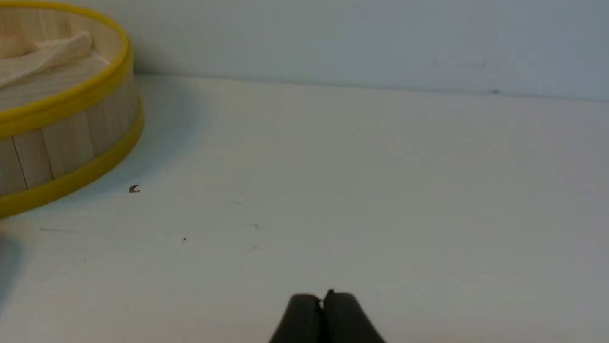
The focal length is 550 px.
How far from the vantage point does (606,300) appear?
32.7 cm

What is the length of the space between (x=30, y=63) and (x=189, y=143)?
0.569ft

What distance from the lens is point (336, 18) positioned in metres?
0.538

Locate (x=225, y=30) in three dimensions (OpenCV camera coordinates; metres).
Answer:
(-0.078, -0.140, 0.557)

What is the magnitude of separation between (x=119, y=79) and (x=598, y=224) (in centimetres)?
36.8

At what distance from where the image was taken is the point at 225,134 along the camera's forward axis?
485mm

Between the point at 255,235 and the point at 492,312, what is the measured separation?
0.512ft

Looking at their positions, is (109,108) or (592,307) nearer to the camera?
(592,307)

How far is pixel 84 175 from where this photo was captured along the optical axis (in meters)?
0.416

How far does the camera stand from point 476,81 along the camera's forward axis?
22.05 inches

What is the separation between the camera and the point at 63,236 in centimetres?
36.6

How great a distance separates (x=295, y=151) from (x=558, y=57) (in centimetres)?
27.7

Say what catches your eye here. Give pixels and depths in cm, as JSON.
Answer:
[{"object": "basket", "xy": [24, 156], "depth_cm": 37.9}]

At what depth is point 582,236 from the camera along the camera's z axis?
37.8 centimetres

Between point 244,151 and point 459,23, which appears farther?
point 459,23

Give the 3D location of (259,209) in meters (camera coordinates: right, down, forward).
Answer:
(-0.032, 0.027, 0.395)

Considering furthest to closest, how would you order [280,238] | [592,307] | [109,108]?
[109,108] → [280,238] → [592,307]

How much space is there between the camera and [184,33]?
0.565 meters
